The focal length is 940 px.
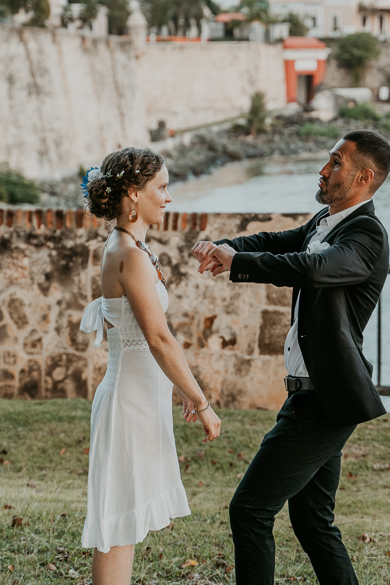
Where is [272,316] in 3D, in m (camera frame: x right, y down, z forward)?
(0.55, 0.17, 6.65)

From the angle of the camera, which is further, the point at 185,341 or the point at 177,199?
the point at 177,199

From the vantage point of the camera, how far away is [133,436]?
2.82 metres

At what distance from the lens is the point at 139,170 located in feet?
9.14

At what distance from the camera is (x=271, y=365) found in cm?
669

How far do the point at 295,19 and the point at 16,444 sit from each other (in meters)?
71.4

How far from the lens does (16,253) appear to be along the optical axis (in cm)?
680

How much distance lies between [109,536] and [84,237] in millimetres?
4076

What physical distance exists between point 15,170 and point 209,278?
90.9 feet

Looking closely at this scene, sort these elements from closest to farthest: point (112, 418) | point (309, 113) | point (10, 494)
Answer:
point (112, 418), point (10, 494), point (309, 113)

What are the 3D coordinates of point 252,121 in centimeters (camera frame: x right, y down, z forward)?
(364, -1087, 5923)

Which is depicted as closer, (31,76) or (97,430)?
(97,430)

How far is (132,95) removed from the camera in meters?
47.8

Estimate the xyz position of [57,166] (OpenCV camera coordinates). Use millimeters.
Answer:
(-5481, -5029, 37583)

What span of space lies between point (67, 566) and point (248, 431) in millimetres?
2588

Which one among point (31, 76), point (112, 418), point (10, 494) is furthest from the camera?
point (31, 76)

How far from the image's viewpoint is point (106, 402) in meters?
2.82

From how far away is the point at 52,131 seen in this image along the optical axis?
37.2 metres

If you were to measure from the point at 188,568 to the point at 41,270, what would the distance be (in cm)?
342

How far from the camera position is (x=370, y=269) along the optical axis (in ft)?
9.04

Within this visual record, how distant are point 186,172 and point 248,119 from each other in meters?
13.7

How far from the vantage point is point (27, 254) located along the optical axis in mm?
6788

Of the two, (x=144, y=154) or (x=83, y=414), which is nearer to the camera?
(x=144, y=154)
